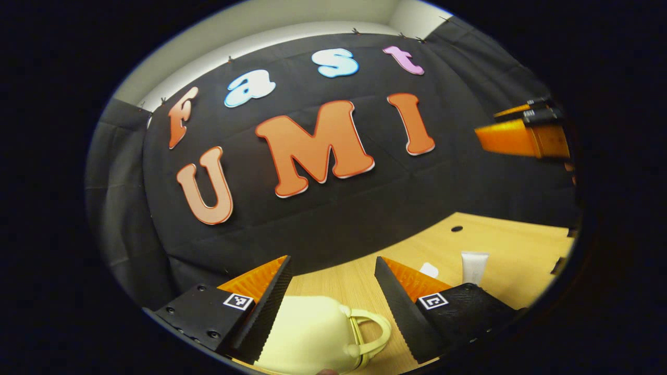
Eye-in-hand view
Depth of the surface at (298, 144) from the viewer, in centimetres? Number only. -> 51.8
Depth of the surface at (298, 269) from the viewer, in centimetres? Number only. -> 58.8
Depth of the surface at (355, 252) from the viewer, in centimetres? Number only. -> 60.5
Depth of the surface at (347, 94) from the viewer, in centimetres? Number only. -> 51.5
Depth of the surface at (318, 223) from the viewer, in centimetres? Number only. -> 57.1
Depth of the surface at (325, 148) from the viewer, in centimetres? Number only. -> 53.2
